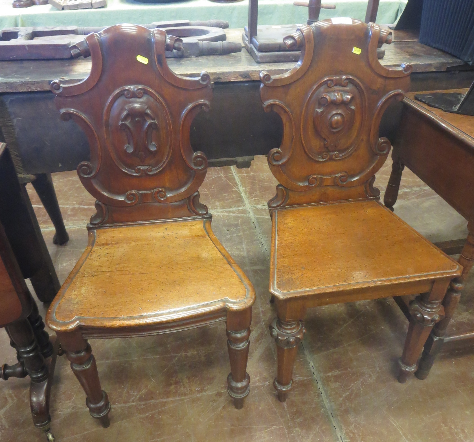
Query: Please report the distance between the lens and the wooden chair seat near (151, 279).
Result: 1.14 m.
Query: Tell me the distance between the oval carved medallion near (138, 130) and the turned table leg near (33, 371).
Result: 0.59 m.
Query: Give me the range from the camera to the turned table leg near (33, 371).
Result: 1.22 m.
Query: In this picture, how far from the camera is pixel (305, 166)?
Result: 1.30 m.
Query: How far is the oval carved medallion near (138, 130) from where the picture was taken?
Result: 1.20 m.
Query: What distance separates the carved chair back near (137, 127) from the camera?
Result: 1.20 m.
Query: What depth does the camera see pixel (45, 294) at?
Result: 1.47 m.
